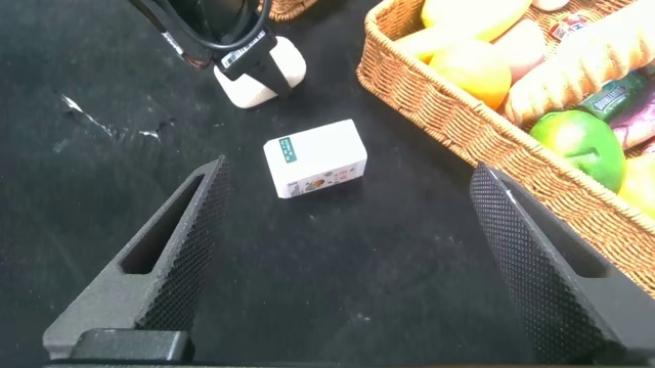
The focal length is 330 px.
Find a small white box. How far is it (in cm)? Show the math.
Location: (317, 156)
Endpoints: (271, 171), (362, 145)
Span in pixels = sqrt((362 - 271)**2 + (171 - 145)**2) = 95 px
Actual span ~ 8.0 cm
Distance from the camera = focal length * actual span / span in pixels = 330 * 8.0 / 95 = 27.8 cm
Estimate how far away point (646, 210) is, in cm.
26.1
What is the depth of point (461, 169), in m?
0.325
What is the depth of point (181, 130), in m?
0.325
